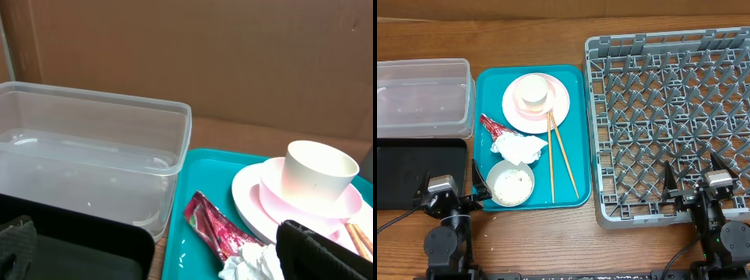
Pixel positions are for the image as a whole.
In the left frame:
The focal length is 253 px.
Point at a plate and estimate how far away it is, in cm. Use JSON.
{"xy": [250, 194], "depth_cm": 35.9}
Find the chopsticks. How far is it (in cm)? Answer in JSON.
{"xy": [363, 241], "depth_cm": 27.1}
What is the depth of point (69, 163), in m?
0.262
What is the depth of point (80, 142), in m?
0.448
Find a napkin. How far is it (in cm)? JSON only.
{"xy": [246, 266], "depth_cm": 20.7}
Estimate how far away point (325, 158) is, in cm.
30.4
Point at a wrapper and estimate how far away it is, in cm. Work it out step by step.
Location: (214, 225)
Edges: (208, 244), (228, 220)
Span in the image = sqrt((228 - 208)^2 + (244 - 220)^2) = 31 px
Real span: about 3.6 cm
Depth = focal length * real span / span in the image = 253 * 3.6 / 31 = 29.4 cm
